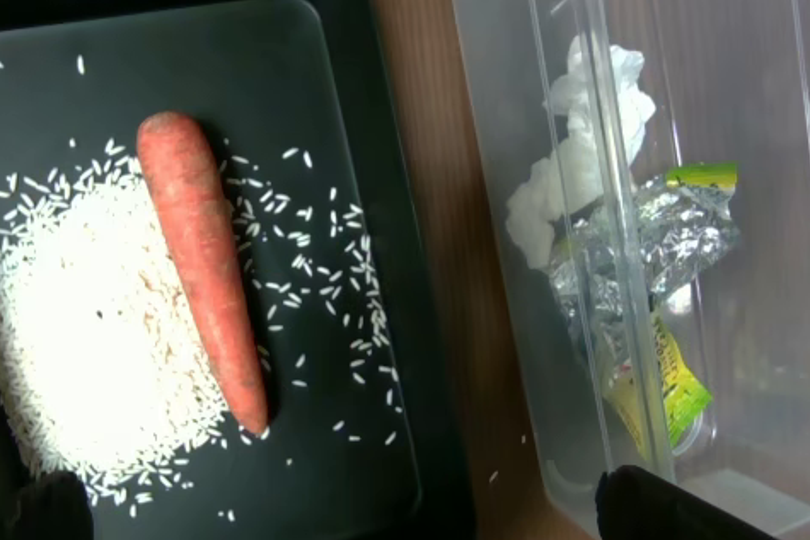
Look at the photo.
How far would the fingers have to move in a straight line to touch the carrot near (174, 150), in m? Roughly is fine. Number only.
0.17
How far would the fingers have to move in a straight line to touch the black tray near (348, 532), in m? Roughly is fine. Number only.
0.19
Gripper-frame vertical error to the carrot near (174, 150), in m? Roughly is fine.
up: 0.03
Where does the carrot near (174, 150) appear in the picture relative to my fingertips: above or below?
above
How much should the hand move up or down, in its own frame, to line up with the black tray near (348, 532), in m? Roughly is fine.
down: 0.14
